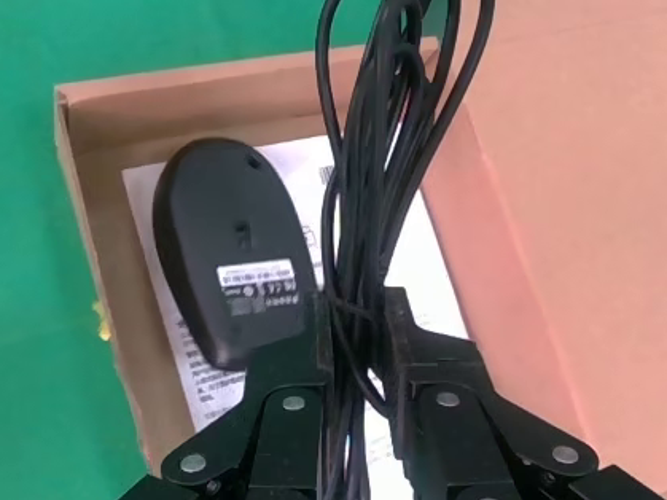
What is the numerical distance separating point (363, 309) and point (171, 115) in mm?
178

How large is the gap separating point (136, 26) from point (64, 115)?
0.088 m

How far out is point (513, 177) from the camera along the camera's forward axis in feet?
1.045

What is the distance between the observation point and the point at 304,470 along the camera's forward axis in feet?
0.310

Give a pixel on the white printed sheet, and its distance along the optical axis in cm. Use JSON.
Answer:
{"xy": [430, 260], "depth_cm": 34.8}

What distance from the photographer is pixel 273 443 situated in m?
0.101

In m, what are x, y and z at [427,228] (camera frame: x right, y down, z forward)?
(0.047, -0.010, 0.351)

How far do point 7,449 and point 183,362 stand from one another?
0.076m

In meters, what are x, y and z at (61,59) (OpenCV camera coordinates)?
(-0.121, -0.084, 0.311)

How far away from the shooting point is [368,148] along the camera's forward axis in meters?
0.148

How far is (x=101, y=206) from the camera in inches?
11.66

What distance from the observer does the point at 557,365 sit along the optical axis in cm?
30.4

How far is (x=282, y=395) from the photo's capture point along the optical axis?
0.114m

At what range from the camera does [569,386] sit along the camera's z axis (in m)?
0.303

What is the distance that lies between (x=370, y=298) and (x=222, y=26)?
238mm

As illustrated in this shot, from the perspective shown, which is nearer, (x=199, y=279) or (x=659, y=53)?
(x=199, y=279)

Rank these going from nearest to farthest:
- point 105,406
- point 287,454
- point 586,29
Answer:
point 287,454, point 105,406, point 586,29

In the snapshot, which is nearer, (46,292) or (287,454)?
(287,454)
